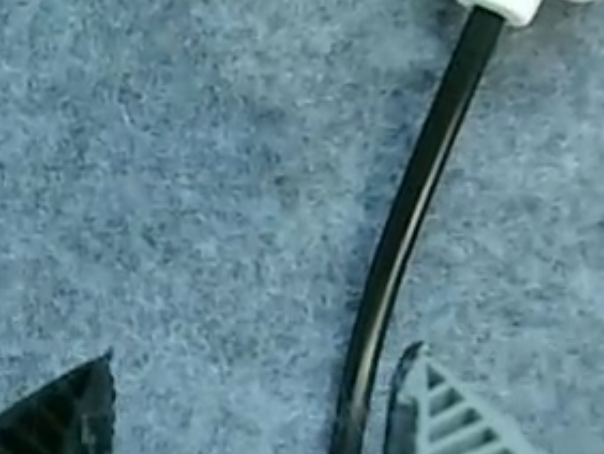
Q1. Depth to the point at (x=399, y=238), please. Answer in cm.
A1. 17 cm.

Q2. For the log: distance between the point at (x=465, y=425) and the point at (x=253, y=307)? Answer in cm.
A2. 8 cm.

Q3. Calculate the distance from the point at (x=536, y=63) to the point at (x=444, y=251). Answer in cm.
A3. 4 cm.

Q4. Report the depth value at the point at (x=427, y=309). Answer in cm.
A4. 18 cm.

